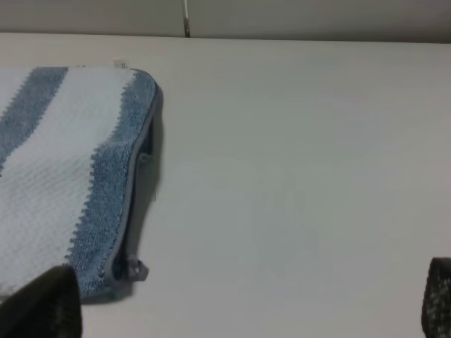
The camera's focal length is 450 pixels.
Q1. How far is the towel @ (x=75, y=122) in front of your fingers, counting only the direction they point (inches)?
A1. 16.0

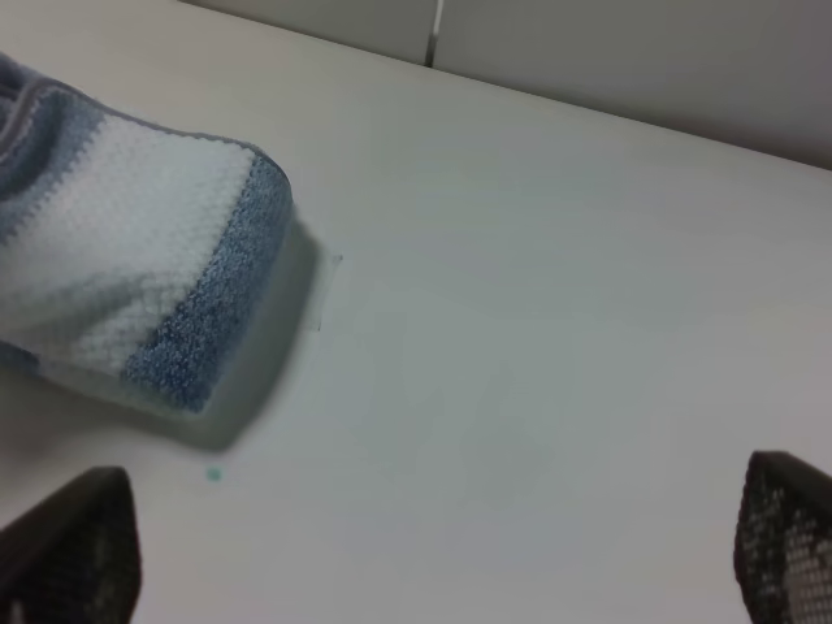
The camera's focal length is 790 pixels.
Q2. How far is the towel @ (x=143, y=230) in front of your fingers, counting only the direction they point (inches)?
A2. 12.0

